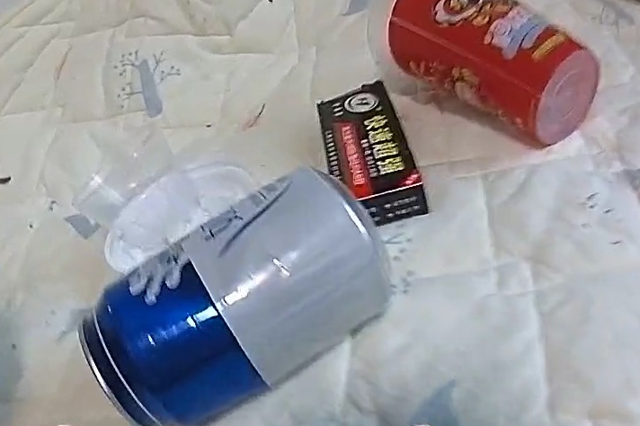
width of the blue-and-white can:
65 millimeters.
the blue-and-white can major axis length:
114 millimeters.
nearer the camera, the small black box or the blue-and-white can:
The blue-and-white can.
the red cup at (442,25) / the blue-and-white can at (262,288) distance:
180 millimeters.
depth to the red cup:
251 millimeters.
